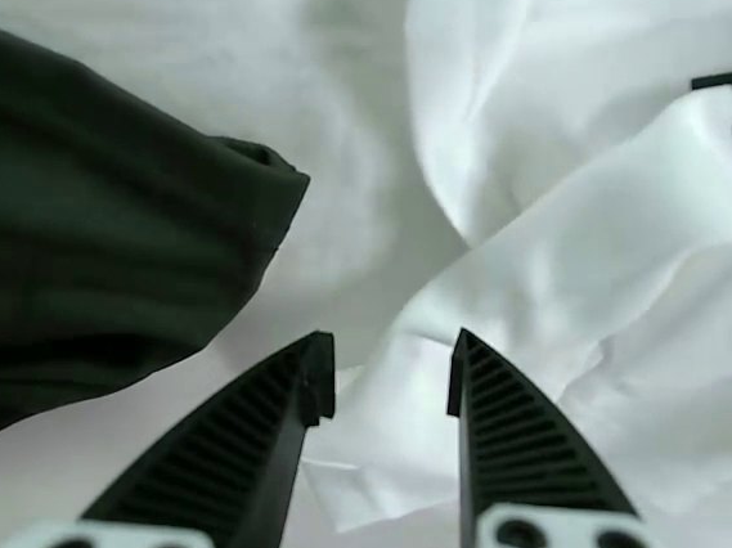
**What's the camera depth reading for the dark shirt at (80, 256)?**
About 12.9 cm.

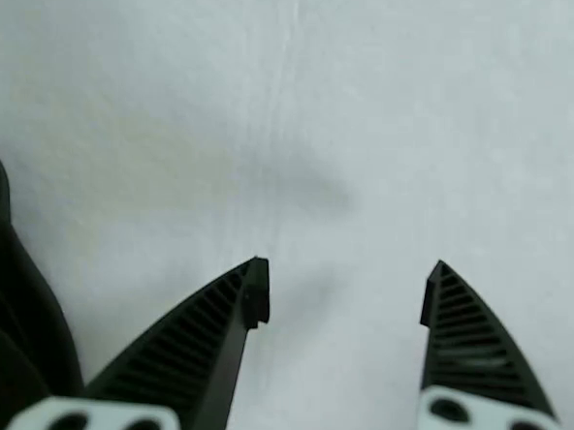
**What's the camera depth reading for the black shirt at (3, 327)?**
About 15.5 cm.

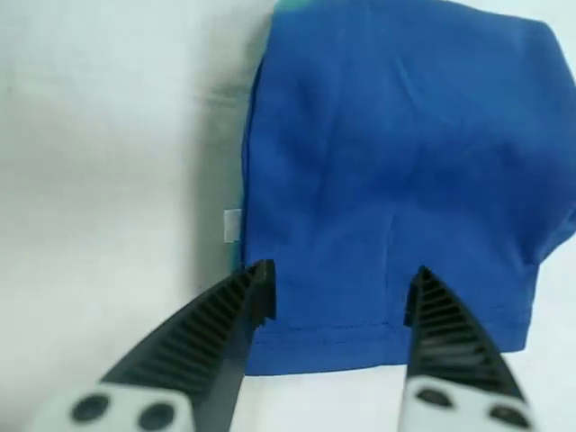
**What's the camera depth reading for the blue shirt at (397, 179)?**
About 16.5 cm.

